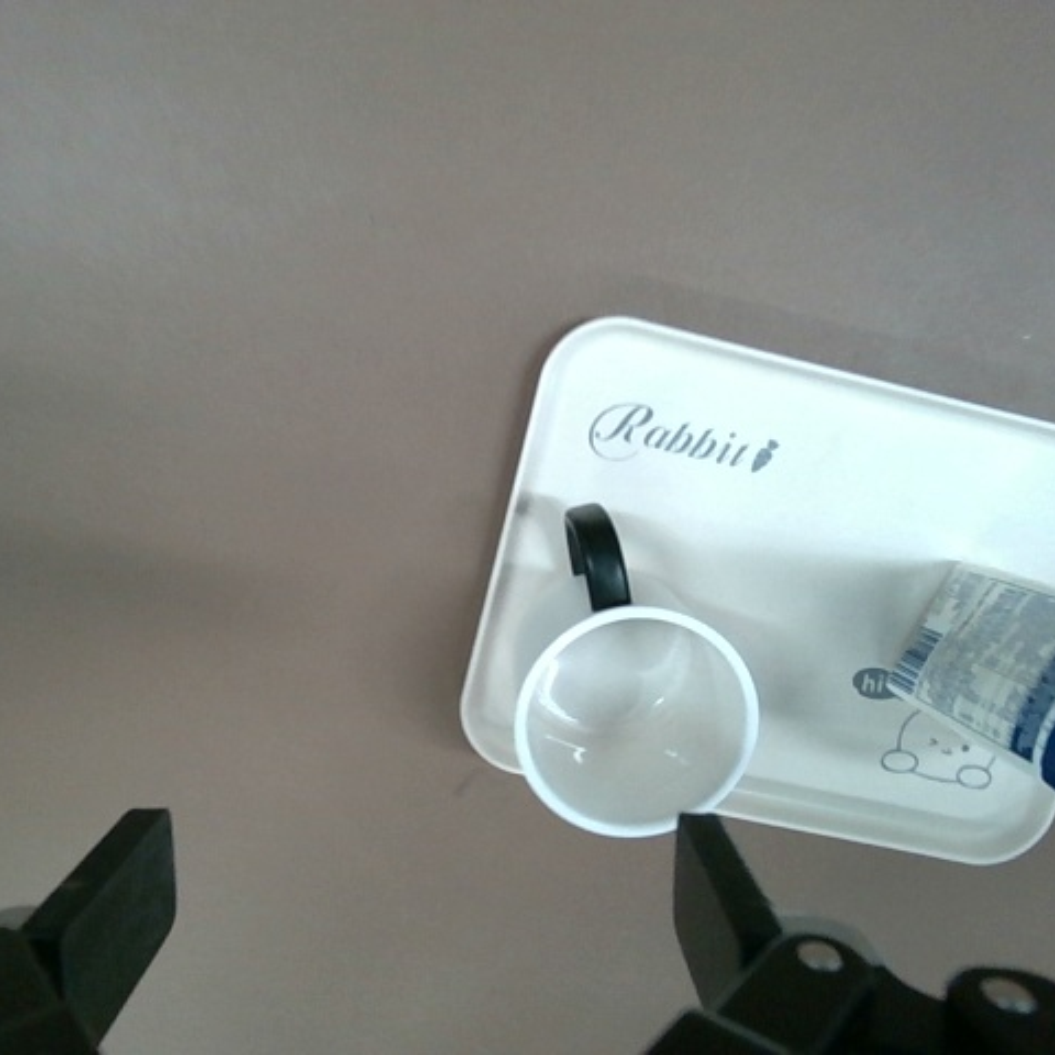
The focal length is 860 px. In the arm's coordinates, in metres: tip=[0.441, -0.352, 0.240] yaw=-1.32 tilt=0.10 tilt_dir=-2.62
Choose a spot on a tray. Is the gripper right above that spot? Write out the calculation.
Tray: pixel (805, 500)
Spot straight below the gripper: (442, 576)
Gap right in the picture ~ 0.171 m
Gap up in the picture ~ 0.032 m
Picture right, in the arm's axes = (cos(yaw), sin(yaw)) = (cos(-1.32), sin(-1.32)) = (0.248, -0.969)
Picture up, in the arm's axes = (-sin(yaw), cos(yaw)) = (0.969, 0.248)
Move = gap right * picture right + gap up * picture up = 0.171 * (0.248, -0.969) + 0.032 * (0.969, 0.248) = (0.073, -0.158) m
Target = tip + move = (0.441, -0.352) + (0.073, -0.158) = (0.514, -0.510) m
Length of the move = sqrt(0.073**2 + (-0.158)**2) = 0.174 m
Lined up (within 0.02 m)? 0.174 >= 0.02, so no
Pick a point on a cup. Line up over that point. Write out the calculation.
Cup: pixel (638, 702)
Spot straight below the gripper: (442, 576)
Gap right in the picture ~ 0.095 m
Gap up in the picture ~ -0.066 m
Picture right, in the arm's axes = (cos(yaw), sin(yaw)) = (cos(-1.32), sin(-1.32)) = (0.248, -0.969)
Picture up, in the arm's axes = (-sin(yaw), cos(yaw)) = (0.969, 0.248)
Move = gap right * picture right + gap up * picture up = 0.095 * (0.248, -0.969) + (-0.066) * (0.969, 0.248) = (-0.040, -0.108) m
Target = tip + move = (0.441, -0.352) + (-0.040, -0.108) = (0.401, -0.460) m
Length of the move = sqrt((-0.040)**2 + (-0.108)**2) = 0.115 m
Lined up to begin with (within 0.02 m)? 0.115 >= 0.02, so no
